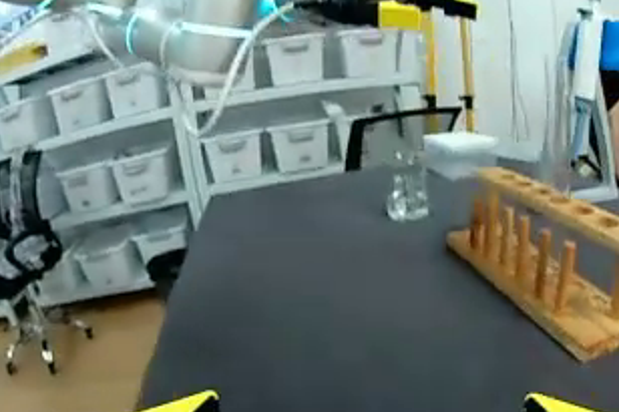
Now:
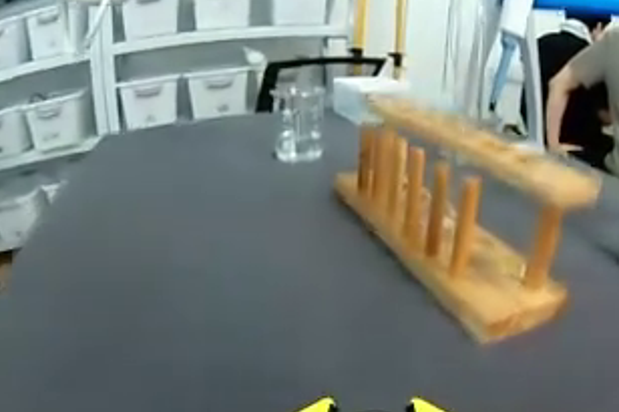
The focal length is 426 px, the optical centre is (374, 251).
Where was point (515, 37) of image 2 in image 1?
[587, 101]
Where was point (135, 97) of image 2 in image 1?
[220, 151]
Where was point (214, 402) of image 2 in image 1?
out of view
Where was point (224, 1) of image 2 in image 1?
[297, 56]
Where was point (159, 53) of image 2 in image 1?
[240, 109]
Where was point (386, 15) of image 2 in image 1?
[454, 59]
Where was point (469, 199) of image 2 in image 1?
[568, 255]
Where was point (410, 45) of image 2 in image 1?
[478, 85]
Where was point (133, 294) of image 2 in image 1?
[301, 341]
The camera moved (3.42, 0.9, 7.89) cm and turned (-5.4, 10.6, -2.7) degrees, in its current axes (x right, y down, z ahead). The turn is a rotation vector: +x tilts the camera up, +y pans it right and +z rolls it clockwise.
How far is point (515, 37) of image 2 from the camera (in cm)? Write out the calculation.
Same point in image 1: (587, 101)
Lens distortion: too large to triangulate
Depth by eye ≈ 38.9 cm
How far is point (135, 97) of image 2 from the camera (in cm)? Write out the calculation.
Same point in image 1: (220, 151)
Lens distortion: too large to triangulate
Depth by eye ≈ 158.5 cm
